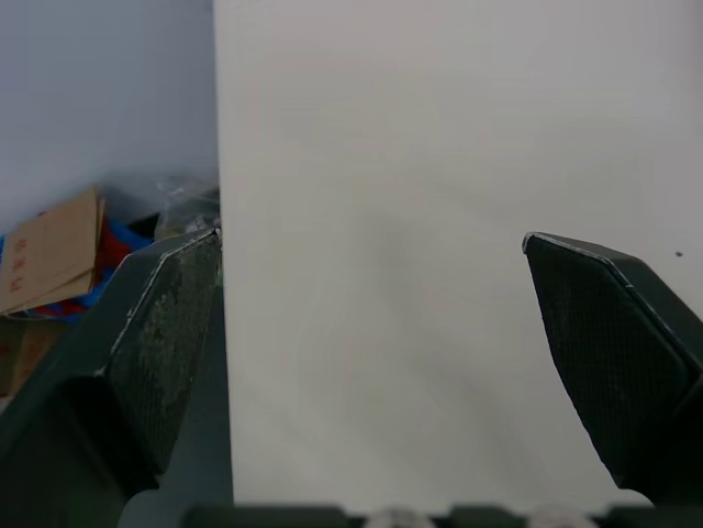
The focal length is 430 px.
Give me the depth of the surface at 685,404.
0.057 meters
Depth to the surface at 166,431, please.
0.069 meters
Let me know how far beyond the surface at 203,308 the surface at 22,248 sits along the viewing direction.
0.755 meters
what depth is the surface at 168,179 at
0.856 meters
If I'm looking through this camera, how far away is the surface at 112,491?
0.062 meters
Find the distance between the surface at 626,463 and the camera.
0.065 meters
